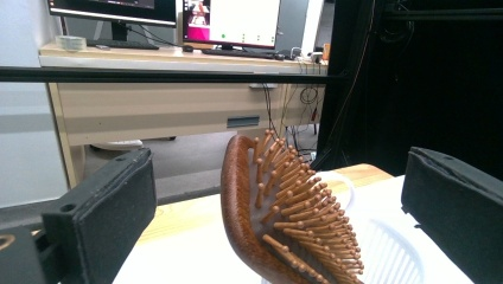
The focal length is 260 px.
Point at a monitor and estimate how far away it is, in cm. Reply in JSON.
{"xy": [229, 24], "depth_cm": 156.2}
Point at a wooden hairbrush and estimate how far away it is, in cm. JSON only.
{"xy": [292, 237], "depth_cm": 11.8}
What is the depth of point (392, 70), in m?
1.33
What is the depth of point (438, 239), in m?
0.08
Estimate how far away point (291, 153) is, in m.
0.14
